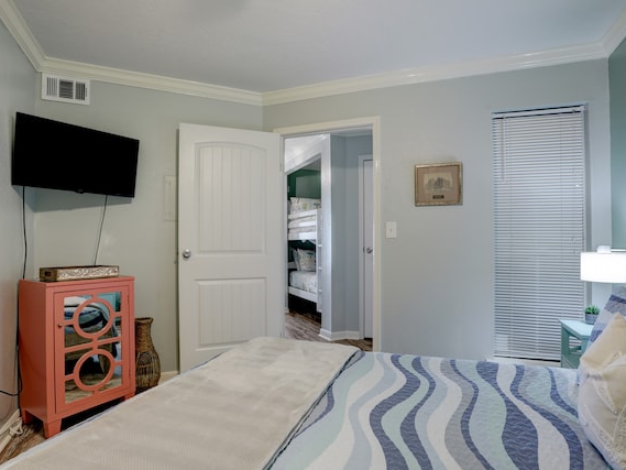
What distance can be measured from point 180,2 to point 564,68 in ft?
8.04

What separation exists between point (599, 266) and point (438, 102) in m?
1.51

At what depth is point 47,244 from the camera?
2.61 m

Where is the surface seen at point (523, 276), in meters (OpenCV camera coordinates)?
(1.48, 0.29, 2.60)

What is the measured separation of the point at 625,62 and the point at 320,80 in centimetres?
196

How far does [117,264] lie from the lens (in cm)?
281

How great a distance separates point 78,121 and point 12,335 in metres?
1.51

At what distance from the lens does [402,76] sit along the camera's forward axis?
281cm

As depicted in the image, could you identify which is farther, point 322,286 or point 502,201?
point 322,286

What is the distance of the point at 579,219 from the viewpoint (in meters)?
2.48

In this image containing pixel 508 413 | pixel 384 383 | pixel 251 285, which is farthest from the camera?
pixel 251 285

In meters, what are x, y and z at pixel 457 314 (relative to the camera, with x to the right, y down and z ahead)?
(1.04, 0.57, 2.68)

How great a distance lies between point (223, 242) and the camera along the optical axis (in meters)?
2.97

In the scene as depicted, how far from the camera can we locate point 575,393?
1.21 m

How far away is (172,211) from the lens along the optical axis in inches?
116

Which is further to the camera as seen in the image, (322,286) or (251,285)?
(322,286)

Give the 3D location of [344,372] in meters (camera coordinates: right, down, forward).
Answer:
(0.12, 0.53, 1.42)

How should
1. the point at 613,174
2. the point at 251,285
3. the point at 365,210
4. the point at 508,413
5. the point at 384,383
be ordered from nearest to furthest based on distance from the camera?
the point at 508,413 < the point at 384,383 < the point at 613,174 < the point at 251,285 < the point at 365,210

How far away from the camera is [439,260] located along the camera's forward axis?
273 cm

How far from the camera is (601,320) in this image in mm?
1356

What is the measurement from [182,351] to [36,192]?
1.52 metres

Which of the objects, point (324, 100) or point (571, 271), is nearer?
point (571, 271)

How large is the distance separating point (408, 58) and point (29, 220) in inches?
111
